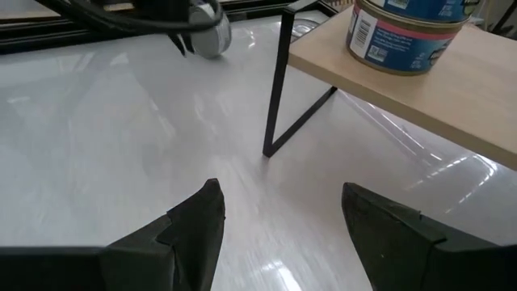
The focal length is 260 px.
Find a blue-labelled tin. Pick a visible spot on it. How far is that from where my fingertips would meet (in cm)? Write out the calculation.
Where the fingertips would meet: at (286, 191), depth ≈ 10.9 cm
Blue-labelled tin: at (397, 44), depth ≈ 19.9 cm
Ahead = object depth - fingertip depth = 19.9 - 10.9 = 9.0 cm
Right of the fingertips ≈ 9.5 cm
Down from the fingertips ≈ -9.7 cm
Distance = √(ahead² + right² + down²) = √(9.0² + 9.5² + (-9.7)²) = 16.3 cm
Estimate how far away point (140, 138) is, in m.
0.352
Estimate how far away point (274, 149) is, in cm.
34.5
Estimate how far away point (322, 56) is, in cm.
23.1
